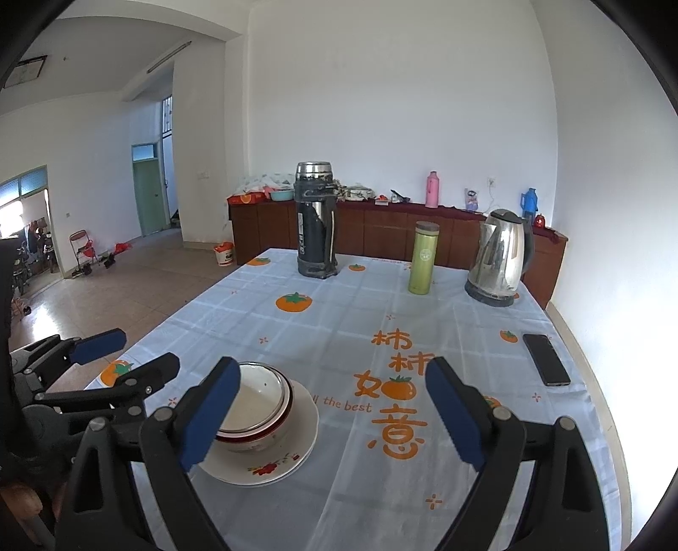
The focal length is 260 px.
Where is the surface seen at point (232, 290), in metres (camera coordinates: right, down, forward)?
(-0.276, 0.002, 0.689)

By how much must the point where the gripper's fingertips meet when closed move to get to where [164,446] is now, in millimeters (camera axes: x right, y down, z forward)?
(-55, 14, -70)

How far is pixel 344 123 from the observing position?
2.328 m

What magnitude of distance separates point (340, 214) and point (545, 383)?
2.250 metres

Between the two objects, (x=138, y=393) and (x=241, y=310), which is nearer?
(x=138, y=393)

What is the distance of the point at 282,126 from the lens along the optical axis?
8.345 ft

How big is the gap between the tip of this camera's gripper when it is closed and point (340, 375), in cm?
30.2

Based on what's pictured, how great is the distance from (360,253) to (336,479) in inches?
91.41

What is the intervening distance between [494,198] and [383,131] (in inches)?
51.83

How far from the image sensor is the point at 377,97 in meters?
2.086

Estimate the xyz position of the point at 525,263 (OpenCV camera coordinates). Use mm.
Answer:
(566, -77, 602)

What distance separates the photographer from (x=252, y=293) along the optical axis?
676 mm

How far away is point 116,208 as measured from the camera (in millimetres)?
3840

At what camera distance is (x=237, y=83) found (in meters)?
2.376

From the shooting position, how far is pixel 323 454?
281mm

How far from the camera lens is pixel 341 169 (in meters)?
2.569

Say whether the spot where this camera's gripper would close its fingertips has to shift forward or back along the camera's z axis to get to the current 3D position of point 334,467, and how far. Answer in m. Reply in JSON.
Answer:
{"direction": "forward", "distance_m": 0.134}

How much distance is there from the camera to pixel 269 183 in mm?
2670

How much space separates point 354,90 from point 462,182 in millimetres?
1474

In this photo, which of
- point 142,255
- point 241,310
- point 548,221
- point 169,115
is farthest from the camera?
point 169,115

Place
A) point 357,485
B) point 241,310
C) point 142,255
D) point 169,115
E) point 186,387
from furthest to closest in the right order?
point 169,115 → point 142,255 → point 241,310 → point 186,387 → point 357,485

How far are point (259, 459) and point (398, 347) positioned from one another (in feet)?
1.052

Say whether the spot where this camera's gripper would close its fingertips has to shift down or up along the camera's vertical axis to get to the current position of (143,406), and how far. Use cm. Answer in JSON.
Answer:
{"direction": "down", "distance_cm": 2.2}

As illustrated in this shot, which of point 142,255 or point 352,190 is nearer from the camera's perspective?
point 352,190

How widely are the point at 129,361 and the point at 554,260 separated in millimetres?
2884

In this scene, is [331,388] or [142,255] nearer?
[331,388]

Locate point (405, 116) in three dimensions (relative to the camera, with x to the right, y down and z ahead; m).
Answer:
(0.739, -1.732, 2.095)
